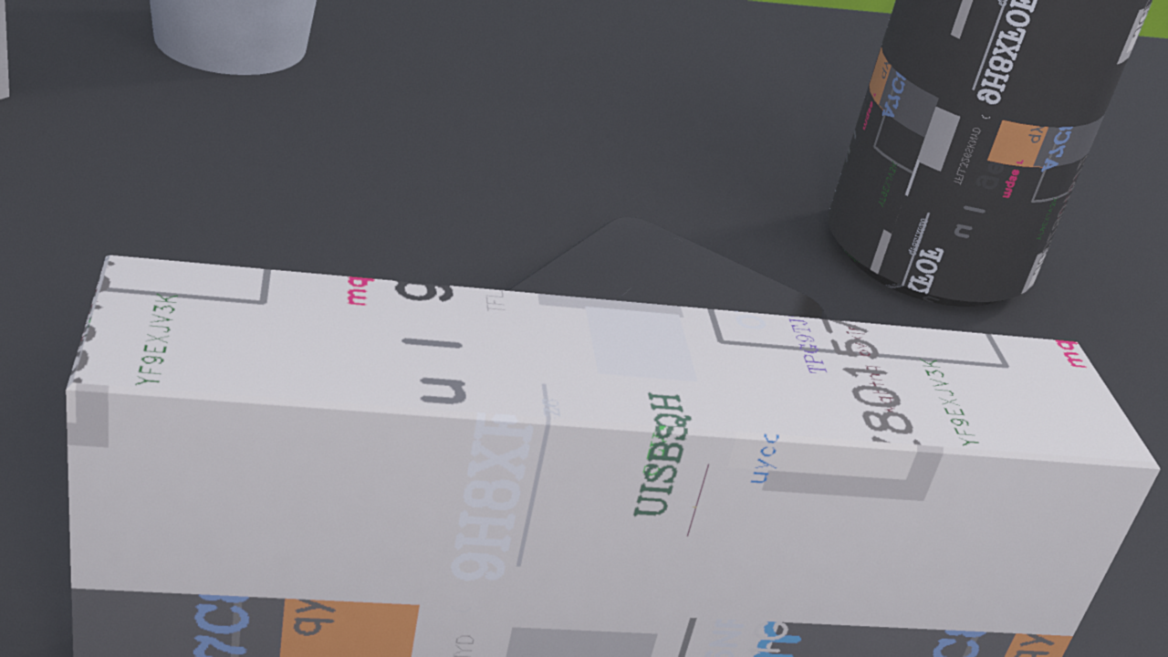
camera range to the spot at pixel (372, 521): 23.9 cm.
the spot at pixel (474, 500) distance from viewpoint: 23.8 cm.
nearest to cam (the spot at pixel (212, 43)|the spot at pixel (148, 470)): The spot at pixel (148, 470).
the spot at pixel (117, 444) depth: 22.4 cm.
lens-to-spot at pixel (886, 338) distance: 26.9 cm.
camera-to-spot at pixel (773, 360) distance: 25.6 cm.
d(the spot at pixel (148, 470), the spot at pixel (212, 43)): 30.5 cm.
